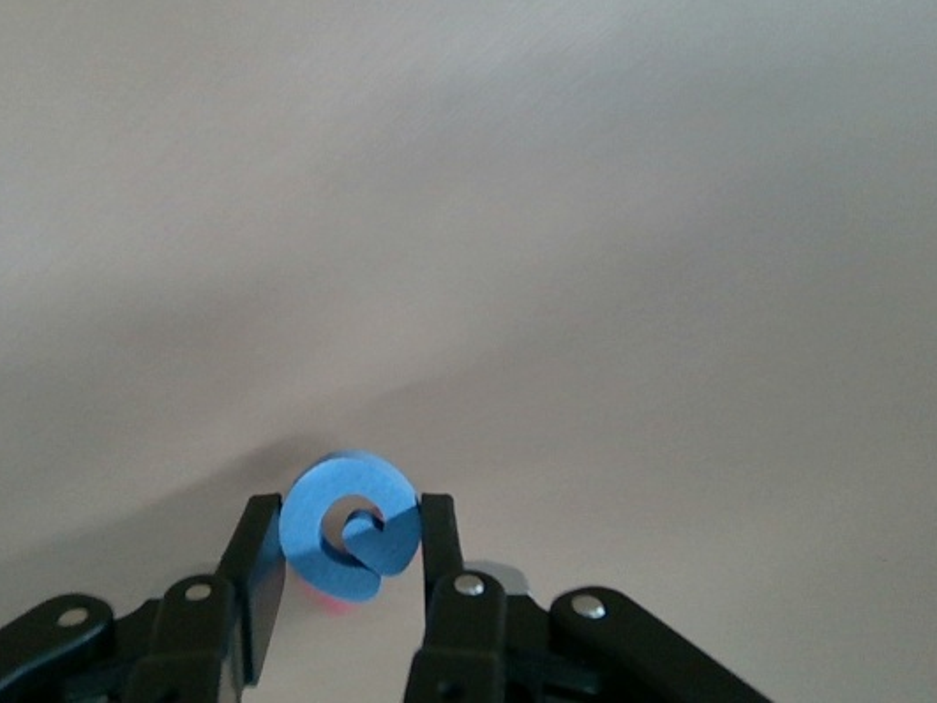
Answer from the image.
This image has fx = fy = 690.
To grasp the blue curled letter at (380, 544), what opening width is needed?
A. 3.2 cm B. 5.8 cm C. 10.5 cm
A. 3.2 cm
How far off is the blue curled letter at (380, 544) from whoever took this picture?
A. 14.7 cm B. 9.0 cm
A. 14.7 cm
